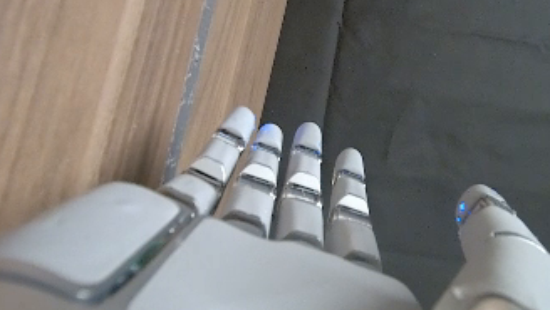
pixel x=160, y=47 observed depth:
20 cm
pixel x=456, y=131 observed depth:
48 cm
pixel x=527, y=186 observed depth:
46 cm
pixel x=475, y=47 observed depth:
48 cm
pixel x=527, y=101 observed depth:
47 cm
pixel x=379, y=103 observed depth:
49 cm
